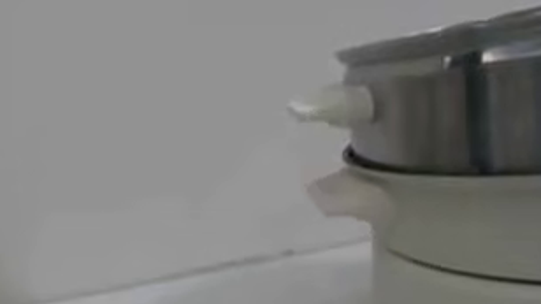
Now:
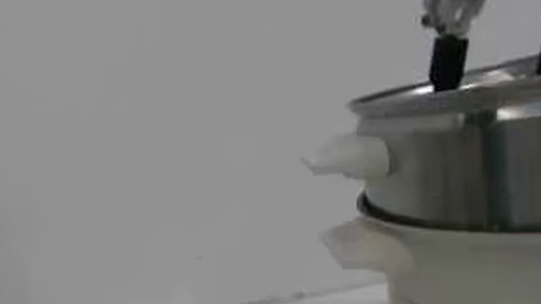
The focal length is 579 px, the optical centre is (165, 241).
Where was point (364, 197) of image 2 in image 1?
[350, 149]
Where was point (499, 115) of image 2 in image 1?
[484, 57]
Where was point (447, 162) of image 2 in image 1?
[431, 106]
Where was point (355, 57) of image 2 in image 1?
[350, 11]
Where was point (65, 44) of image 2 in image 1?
out of view
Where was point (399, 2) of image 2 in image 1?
out of view
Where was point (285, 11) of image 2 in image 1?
out of view
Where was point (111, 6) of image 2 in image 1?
out of view
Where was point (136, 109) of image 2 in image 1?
[127, 62]
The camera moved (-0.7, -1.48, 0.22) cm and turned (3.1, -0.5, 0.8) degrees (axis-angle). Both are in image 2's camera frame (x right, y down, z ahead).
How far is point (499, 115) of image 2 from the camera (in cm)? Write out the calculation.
Same point in image 1: (484, 57)
Lens distortion: small
With the camera's turn undone = (484, 57) rotated by (-3.1, 0.5, -0.8) degrees = (483, 86)
Shift in y = 86 − 115 = -29 px
Pixels from centre = 86 − 241 = -155 px
Depth = (focal length × move down − pixels from centre × move ahead) / shift = (579 × (-1.48) − (-155) × 0.22) / (-29) = (-856.92 − (-34.1)) / (-29) = -822.82 / (-29) = 28.4 cm
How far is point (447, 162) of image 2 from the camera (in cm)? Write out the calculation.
Same point in image 1: (431, 106)
Lens distortion: small
With the camera's turn undone = (431, 106) rotated by (-3.1, 0.5, -0.8) degrees = (432, 134)
Shift in y = 134 − 162 = -28 px
Pixels from centre = 134 − 241 = -107 px
Depth = (focal length × move down − pixels from centre × move ahead) / shift = (579 × (-1.48) − (-107) × 0.22) / (-28) = (-856.92 − (-23.54)) / (-28) = -833.38 / (-28) = 29.8 cm
